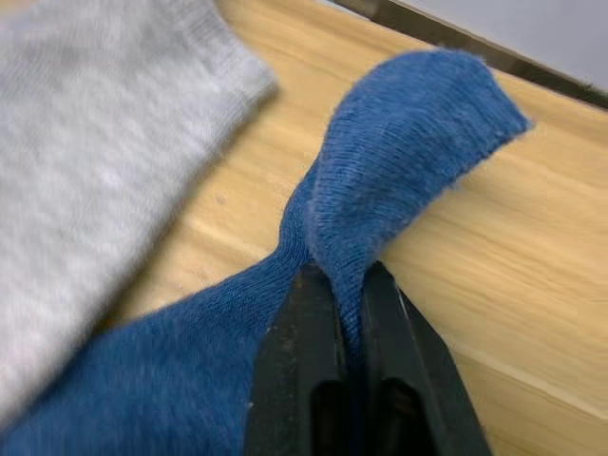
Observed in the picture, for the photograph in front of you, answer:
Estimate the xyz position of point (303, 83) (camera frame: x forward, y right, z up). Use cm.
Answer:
(15.2, -0.2, 6.0)

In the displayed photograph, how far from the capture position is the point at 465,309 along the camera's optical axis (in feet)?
0.41

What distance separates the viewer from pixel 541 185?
142 mm

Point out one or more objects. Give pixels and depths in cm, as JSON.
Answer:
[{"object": "blue sock", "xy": [380, 170], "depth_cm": 7.5}]

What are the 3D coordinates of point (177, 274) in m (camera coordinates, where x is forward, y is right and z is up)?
(0.122, -0.043, -0.015)

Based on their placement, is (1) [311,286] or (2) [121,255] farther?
(2) [121,255]

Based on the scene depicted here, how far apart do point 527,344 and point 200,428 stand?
0.344 ft

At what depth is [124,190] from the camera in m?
0.13

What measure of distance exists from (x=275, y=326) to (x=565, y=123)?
154mm

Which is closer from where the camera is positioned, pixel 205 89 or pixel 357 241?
pixel 357 241

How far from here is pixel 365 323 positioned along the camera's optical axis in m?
0.07

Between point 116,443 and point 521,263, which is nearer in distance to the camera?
point 116,443

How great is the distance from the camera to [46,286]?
11.5 centimetres

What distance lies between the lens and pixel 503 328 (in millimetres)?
124

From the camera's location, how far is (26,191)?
4.97 inches

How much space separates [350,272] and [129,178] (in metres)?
0.10

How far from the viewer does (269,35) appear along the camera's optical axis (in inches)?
6.25

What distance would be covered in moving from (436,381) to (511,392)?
76 mm
